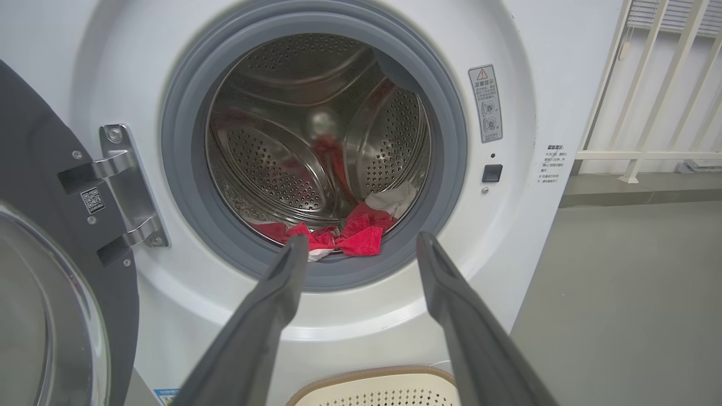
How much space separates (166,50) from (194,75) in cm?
3.1

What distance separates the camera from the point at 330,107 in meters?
0.615

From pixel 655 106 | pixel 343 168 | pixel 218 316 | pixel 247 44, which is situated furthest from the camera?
pixel 655 106

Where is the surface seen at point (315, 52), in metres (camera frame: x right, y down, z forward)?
(-0.091, -0.336, 0.549)

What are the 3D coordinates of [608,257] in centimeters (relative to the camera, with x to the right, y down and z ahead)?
(91.5, 14.5, 98.4)

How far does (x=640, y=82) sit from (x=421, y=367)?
162.9 centimetres

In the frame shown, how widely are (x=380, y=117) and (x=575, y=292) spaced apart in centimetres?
79.4

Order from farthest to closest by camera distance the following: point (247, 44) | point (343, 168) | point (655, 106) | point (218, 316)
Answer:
point (655, 106), point (343, 168), point (218, 316), point (247, 44)

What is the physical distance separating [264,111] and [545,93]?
21.22 inches

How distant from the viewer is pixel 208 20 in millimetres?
235

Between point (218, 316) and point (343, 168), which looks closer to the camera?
point (218, 316)

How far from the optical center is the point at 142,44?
0.236 m

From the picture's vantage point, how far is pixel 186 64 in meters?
0.247

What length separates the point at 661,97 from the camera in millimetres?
1184

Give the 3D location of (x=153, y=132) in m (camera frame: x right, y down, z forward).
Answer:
(-0.210, -0.087, 0.271)

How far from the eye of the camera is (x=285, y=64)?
562 millimetres

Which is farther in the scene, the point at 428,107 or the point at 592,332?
the point at 592,332

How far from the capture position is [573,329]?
70.5cm

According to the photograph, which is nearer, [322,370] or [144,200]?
[144,200]

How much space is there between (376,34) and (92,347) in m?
0.325

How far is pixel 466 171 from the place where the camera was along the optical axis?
1.102 feet

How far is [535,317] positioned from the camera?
743 mm

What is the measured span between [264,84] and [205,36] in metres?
0.369
